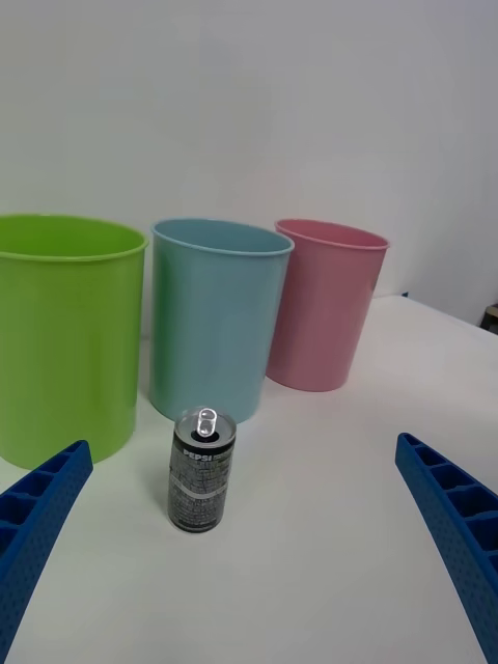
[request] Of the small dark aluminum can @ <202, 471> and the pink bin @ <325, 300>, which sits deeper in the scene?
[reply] pink bin
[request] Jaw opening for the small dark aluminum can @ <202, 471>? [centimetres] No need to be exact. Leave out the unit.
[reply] 5
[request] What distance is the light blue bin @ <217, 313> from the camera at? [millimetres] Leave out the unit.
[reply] 436
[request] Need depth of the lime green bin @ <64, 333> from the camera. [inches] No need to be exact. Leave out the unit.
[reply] 14
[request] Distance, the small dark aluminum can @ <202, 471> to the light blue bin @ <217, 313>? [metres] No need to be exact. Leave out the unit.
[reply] 0.17
